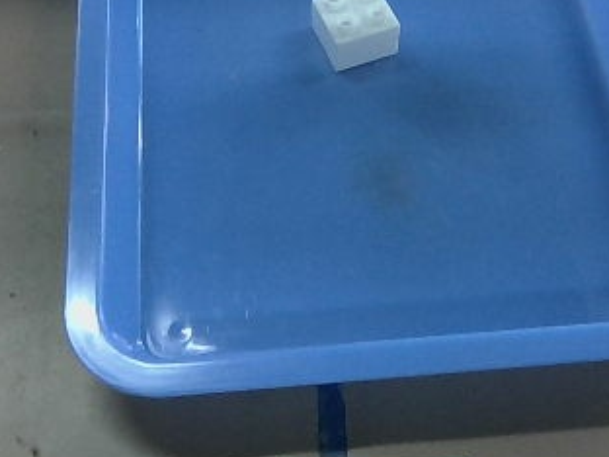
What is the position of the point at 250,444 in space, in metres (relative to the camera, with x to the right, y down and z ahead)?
(-0.020, 0.080, 0.333)

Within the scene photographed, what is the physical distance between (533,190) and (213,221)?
0.139 meters

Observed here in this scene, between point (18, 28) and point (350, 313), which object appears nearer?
point (350, 313)

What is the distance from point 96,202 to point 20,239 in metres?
0.047

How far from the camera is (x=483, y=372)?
1.139 ft

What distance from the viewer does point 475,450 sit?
331 mm

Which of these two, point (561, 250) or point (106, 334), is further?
point (561, 250)

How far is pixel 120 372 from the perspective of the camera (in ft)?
1.038

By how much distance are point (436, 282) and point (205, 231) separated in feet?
0.323

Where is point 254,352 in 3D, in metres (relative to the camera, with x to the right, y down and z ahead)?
(-0.018, 0.044, 0.321)

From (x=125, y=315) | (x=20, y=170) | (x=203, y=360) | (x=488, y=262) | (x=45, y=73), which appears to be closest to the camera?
(x=203, y=360)

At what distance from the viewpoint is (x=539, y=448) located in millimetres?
331

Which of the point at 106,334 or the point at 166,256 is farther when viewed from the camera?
the point at 166,256

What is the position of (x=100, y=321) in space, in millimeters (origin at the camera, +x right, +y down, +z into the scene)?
(-74, 34, 329)

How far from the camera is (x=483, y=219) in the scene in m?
0.383

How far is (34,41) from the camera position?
0.439 meters

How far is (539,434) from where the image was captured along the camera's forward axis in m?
0.334

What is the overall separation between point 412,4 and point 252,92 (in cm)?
9.6

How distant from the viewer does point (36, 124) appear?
41.3cm

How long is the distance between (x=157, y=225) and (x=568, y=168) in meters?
0.181

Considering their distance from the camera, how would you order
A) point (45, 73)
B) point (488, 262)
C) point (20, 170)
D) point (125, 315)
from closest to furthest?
point (125, 315) → point (488, 262) → point (20, 170) → point (45, 73)

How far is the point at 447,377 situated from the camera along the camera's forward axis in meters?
0.346

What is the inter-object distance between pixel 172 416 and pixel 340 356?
0.070 m
